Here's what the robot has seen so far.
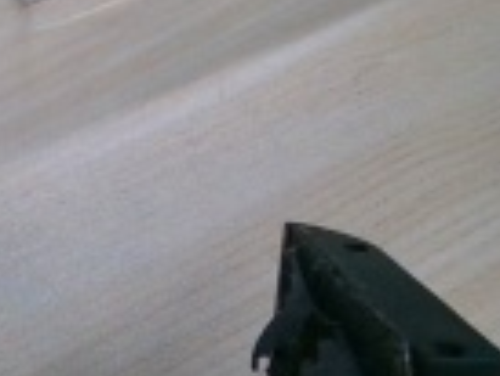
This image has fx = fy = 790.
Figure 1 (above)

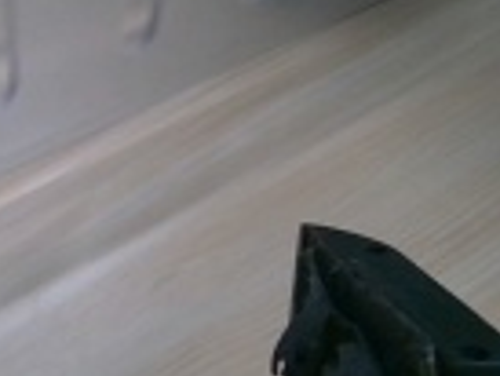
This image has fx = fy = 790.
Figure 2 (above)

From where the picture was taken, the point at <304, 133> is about 23.3 centimeters away.
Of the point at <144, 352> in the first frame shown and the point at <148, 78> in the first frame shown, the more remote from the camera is the point at <148, 78> in the first frame shown.
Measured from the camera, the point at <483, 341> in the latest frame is 8.1 centimeters away.
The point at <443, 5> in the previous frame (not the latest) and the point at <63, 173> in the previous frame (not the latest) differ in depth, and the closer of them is the point at <63, 173> in the previous frame (not the latest).
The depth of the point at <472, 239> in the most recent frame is 22.3 centimeters.
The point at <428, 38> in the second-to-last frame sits 19.3 centimeters from the camera.
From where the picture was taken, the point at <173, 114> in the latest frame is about 22.8 centimeters away.
